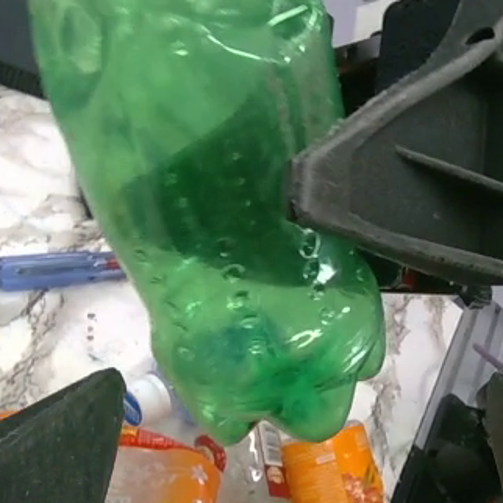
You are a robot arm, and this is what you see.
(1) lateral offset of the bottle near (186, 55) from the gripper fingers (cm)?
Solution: left: 2.0 cm
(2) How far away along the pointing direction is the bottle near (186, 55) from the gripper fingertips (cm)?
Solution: 2.6 cm
